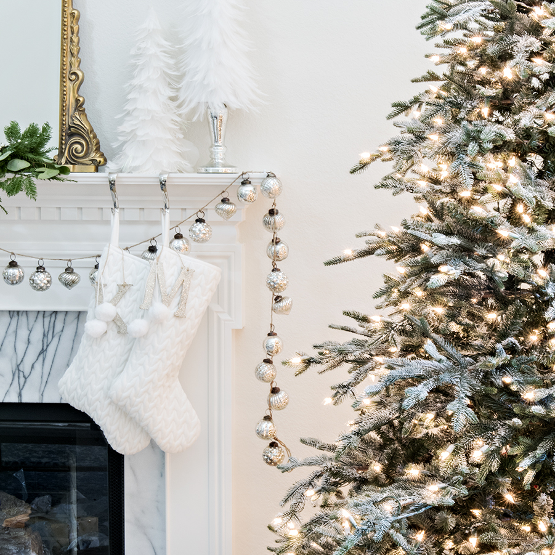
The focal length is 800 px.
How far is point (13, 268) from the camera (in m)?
2.031
